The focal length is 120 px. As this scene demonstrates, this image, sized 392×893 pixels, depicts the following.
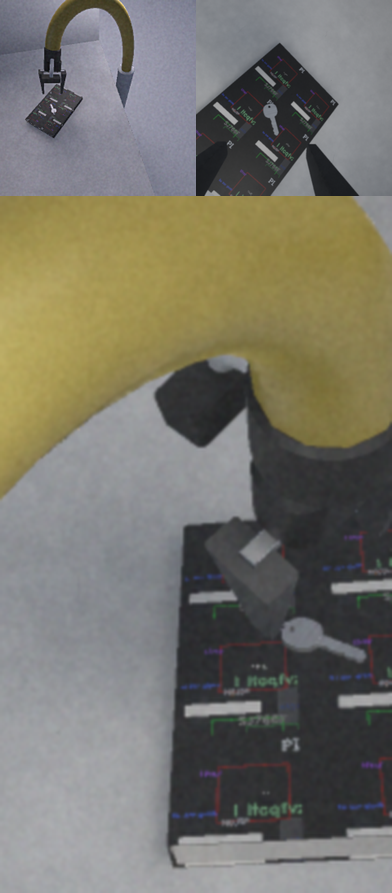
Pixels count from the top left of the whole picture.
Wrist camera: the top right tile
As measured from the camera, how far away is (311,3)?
287mm

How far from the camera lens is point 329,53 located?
0.932ft

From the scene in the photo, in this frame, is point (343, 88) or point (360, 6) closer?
point (343, 88)

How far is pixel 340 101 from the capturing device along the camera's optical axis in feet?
0.902

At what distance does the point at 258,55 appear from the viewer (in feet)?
0.749

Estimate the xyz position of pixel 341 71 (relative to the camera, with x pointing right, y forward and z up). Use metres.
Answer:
(0.105, 0.288, 0.060)

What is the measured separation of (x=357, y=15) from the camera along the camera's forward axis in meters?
0.331

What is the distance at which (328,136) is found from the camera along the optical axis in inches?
10.00

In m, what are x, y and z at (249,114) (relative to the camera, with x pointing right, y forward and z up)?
(-0.069, 0.188, -0.026)

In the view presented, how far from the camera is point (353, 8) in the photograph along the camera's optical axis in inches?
13.01

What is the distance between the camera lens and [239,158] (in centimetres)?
17.4

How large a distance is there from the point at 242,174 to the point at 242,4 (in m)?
0.300

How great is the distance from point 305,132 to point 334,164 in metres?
0.100

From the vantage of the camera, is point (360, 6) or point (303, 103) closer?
point (303, 103)

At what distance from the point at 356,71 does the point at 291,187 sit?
10.93 inches

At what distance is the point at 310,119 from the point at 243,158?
12.4 cm
